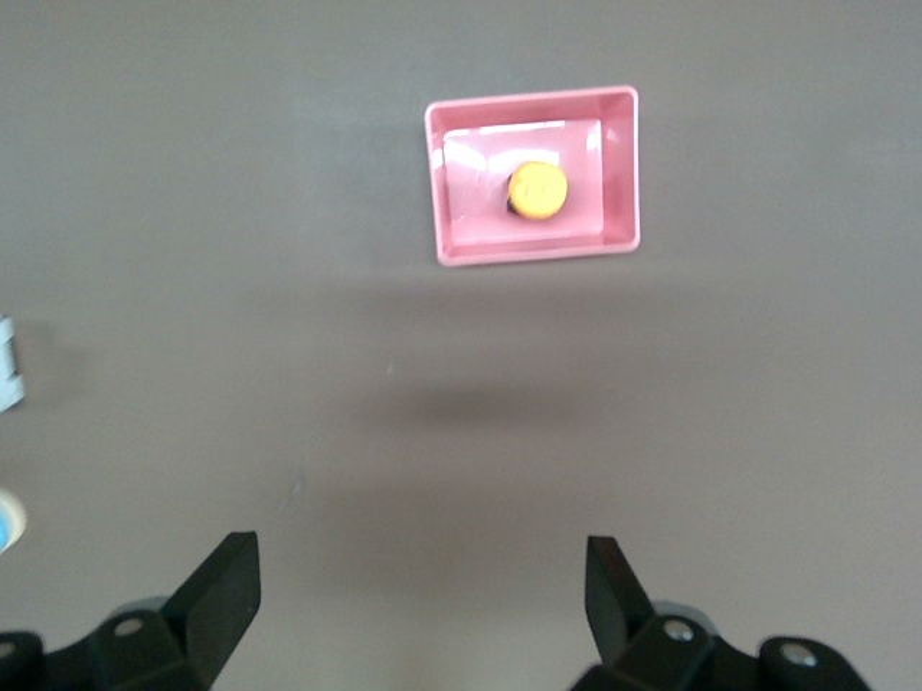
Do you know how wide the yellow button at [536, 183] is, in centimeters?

3.9 cm

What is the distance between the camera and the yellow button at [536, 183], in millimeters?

378 mm

